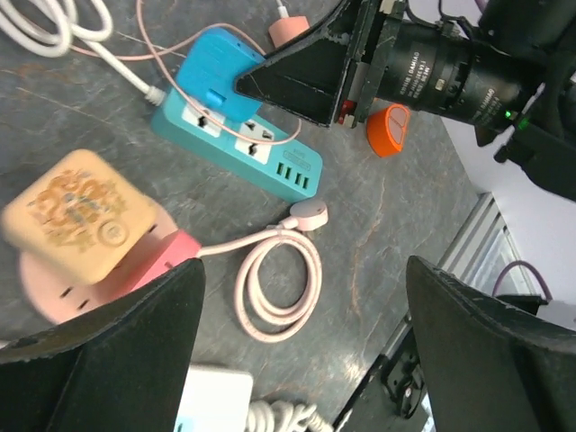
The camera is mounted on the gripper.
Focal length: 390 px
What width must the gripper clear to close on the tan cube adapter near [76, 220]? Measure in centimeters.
5.6
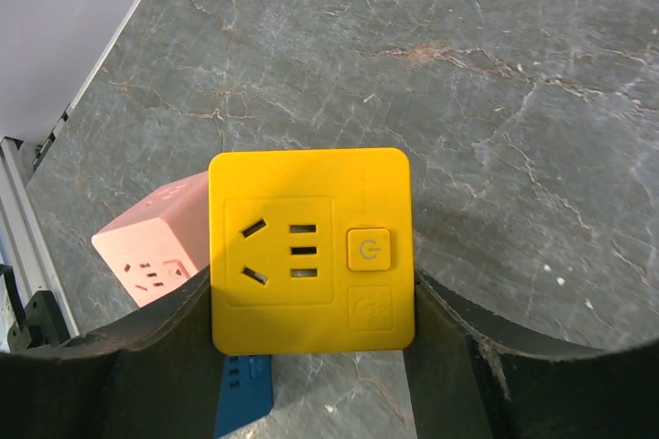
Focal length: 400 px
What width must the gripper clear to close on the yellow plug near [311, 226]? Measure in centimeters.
5.8
